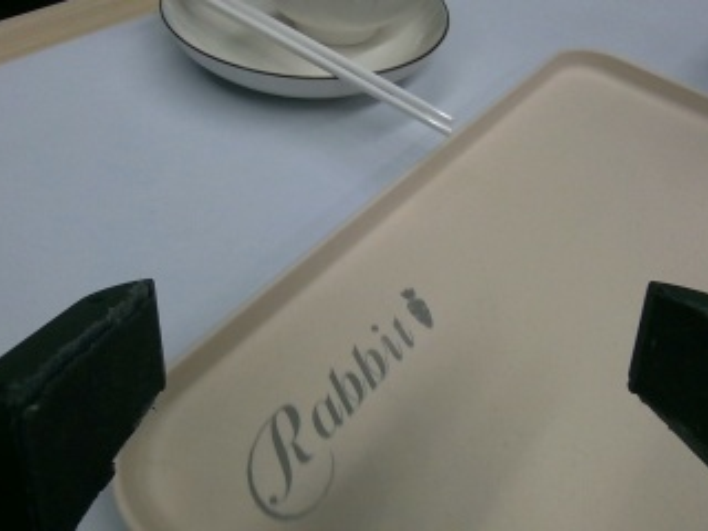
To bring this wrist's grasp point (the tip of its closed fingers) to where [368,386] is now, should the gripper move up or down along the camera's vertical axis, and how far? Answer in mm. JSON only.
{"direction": "down", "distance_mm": 39}

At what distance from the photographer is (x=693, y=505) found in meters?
0.169

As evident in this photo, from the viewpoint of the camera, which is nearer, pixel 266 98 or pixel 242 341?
pixel 242 341

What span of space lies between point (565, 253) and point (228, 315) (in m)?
0.161

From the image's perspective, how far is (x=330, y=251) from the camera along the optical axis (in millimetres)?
218

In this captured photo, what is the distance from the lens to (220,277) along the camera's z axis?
215mm

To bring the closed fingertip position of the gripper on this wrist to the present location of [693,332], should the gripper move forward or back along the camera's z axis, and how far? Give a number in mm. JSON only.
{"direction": "back", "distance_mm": 38}

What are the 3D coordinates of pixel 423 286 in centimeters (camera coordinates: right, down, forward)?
(3.1, 0.9, 21.7)

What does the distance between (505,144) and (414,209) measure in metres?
0.081

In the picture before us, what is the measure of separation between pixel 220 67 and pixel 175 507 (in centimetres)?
22.1

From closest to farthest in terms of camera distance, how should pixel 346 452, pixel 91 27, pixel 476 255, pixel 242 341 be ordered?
pixel 346 452
pixel 242 341
pixel 476 255
pixel 91 27

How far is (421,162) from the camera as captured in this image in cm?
25.1

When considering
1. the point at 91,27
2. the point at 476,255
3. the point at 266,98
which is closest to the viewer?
the point at 476,255

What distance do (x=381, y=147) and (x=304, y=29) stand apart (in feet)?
0.320

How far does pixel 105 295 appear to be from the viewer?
0.080 meters

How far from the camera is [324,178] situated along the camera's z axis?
258 mm

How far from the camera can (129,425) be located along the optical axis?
2.99 inches

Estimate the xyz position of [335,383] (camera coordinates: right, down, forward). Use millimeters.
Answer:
(-7, 46, 187)

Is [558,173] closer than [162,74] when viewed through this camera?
Yes

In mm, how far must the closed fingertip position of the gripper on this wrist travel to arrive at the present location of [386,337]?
90

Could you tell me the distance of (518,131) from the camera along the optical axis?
0.951 ft

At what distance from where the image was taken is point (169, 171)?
25.2 centimetres

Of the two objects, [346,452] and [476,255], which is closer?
[346,452]

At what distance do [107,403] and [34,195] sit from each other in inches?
8.34

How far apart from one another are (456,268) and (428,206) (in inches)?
1.57

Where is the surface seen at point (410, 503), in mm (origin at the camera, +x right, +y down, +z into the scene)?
(19, 81, 163)

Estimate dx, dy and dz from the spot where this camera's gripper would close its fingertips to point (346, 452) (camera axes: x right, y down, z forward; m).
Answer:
(-0.012, 0.059, 0.058)
